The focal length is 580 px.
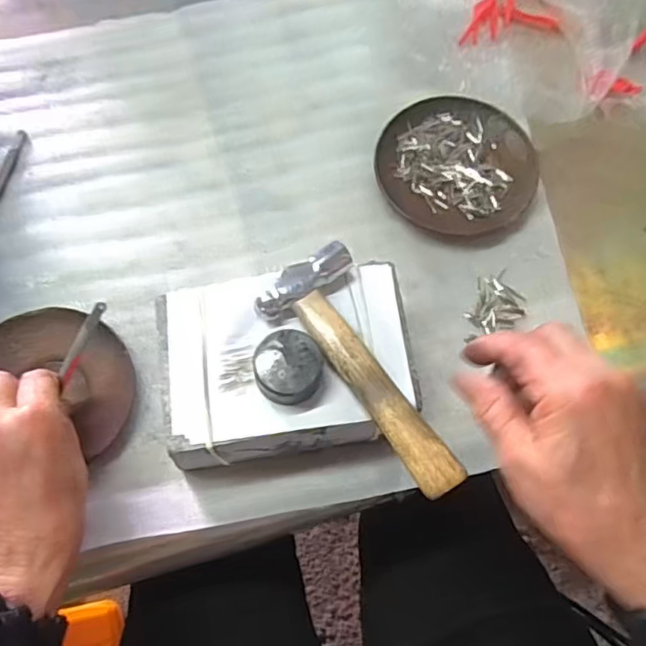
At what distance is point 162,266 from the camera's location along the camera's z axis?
0.42 meters

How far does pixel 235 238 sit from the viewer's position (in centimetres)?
43.5

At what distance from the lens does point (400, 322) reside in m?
0.34

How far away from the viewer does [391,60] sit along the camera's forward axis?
49.9 centimetres

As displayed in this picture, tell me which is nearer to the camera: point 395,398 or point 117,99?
point 395,398

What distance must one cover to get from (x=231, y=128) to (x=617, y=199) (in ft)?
0.97

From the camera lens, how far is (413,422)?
307mm

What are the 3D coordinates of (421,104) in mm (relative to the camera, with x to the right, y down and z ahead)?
(70, -157, 477)

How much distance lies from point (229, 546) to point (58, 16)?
46.1 cm

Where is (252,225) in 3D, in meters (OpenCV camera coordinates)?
(-0.055, -0.067, 0.441)

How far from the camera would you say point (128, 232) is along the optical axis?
42.9cm

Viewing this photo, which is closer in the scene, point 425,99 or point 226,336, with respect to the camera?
point 226,336

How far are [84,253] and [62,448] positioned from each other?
7.15 inches

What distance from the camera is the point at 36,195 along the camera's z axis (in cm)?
43.6

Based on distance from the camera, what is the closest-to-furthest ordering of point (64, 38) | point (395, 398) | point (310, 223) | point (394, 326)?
point (395, 398)
point (394, 326)
point (310, 223)
point (64, 38)

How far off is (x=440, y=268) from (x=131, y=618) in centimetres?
36.4

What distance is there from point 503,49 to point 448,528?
38.5 centimetres

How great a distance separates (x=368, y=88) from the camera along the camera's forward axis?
49.4 centimetres

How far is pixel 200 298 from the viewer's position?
0.34 m

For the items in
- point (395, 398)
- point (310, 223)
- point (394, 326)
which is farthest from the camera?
point (310, 223)

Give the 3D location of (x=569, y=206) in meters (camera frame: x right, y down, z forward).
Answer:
(0.176, -0.078, 0.460)

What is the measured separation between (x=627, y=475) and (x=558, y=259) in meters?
0.22

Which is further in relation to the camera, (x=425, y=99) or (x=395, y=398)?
(x=425, y=99)
